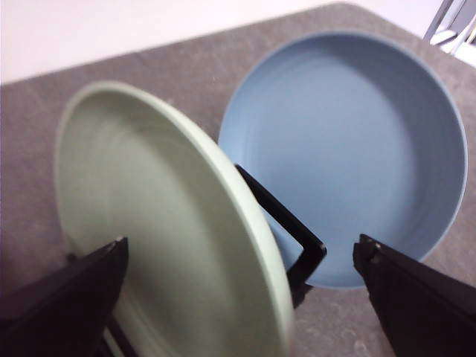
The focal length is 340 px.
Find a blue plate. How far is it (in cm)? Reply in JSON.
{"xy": [350, 149], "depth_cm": 27.6}
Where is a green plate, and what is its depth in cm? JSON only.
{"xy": [149, 222], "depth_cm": 21.4}
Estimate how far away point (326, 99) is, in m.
0.285
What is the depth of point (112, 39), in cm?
50.1
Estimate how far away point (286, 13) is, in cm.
69.7
